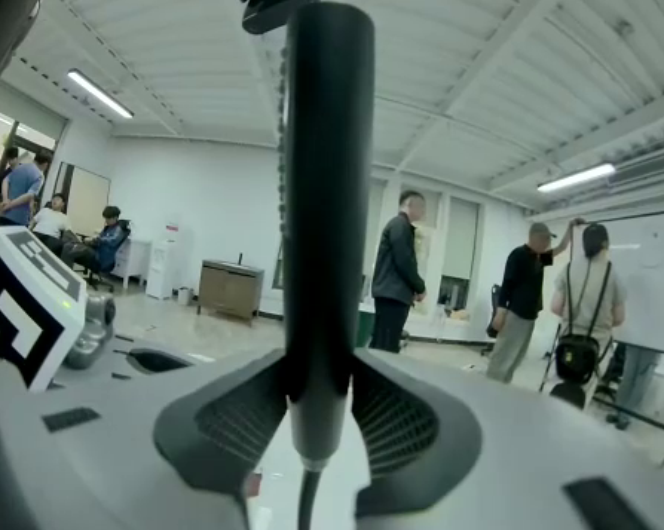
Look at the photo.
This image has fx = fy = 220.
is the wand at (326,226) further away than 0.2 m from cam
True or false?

false

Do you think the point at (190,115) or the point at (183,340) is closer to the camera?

point at (183,340)

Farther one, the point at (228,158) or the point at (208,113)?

point at (228,158)

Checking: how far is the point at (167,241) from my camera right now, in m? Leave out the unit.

2.67

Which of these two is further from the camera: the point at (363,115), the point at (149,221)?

point at (149,221)

